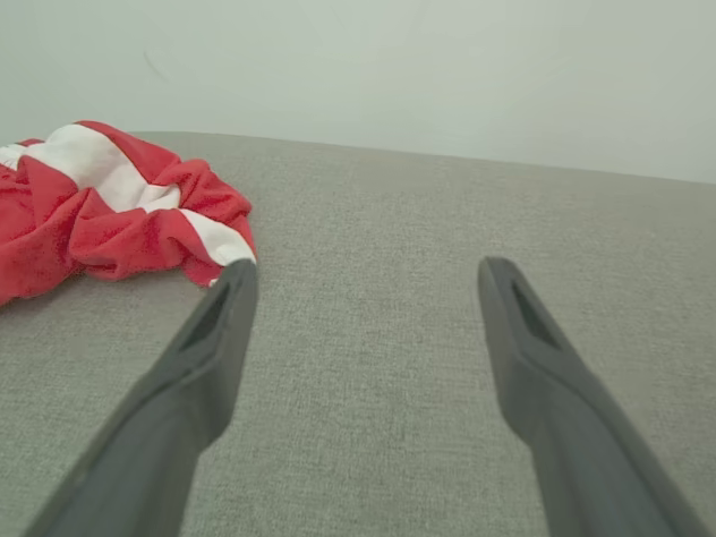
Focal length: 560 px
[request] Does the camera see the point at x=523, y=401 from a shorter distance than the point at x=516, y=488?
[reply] yes
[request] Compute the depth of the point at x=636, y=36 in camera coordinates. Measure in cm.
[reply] 59.5cm
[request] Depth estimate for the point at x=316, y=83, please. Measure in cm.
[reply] 64.9cm
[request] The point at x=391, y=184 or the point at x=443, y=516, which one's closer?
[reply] the point at x=443, y=516
